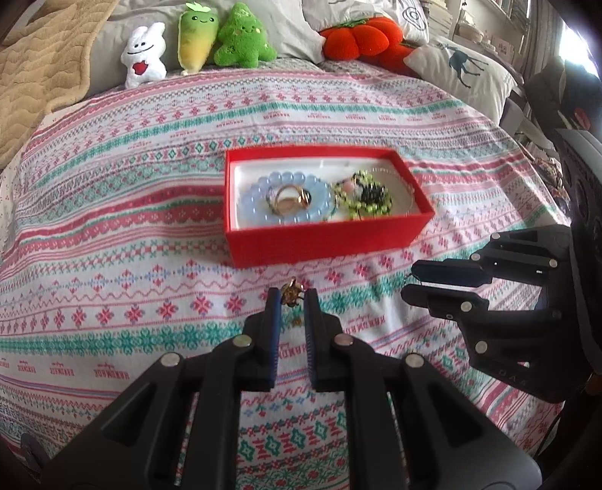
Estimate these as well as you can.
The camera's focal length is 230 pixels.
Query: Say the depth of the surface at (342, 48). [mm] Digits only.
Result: 561
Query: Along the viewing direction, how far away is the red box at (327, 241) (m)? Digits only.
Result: 0.18
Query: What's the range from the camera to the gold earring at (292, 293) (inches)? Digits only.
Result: 5
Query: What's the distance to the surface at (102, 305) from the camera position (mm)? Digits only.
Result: 133
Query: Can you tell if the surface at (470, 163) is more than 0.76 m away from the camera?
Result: nope
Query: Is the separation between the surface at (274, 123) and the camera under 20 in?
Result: yep
